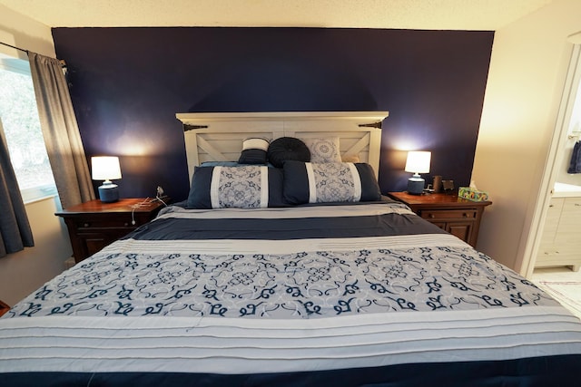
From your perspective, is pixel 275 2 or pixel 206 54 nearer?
pixel 275 2

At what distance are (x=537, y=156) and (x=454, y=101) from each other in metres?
0.91

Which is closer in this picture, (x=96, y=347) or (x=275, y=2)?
(x=96, y=347)

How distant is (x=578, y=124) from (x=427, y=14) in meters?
2.03

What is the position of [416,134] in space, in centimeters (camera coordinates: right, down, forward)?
(134, -63, 258)

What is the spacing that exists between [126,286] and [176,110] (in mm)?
1968

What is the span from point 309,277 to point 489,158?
8.63ft

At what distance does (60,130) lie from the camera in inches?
85.7

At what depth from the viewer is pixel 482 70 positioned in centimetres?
249

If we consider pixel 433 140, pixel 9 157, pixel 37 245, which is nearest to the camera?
pixel 9 157

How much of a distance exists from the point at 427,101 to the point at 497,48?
0.79 meters

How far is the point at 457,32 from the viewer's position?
2.39 metres

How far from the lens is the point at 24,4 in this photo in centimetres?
183

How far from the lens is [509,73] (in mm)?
2268

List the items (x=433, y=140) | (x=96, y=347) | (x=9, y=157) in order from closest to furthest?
(x=96, y=347) < (x=9, y=157) < (x=433, y=140)

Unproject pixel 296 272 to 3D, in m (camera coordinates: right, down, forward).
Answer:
(0.02, 0.33, 1.01)

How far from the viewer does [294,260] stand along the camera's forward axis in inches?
43.5

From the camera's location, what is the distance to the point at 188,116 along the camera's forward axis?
2293 mm

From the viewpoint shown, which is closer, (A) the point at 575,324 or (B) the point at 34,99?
(A) the point at 575,324

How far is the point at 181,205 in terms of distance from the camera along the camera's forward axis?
1988 mm

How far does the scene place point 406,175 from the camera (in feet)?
8.83

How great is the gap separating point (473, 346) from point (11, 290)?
2.93 metres

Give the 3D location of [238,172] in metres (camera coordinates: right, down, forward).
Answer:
(-0.41, -0.16, 1.91)
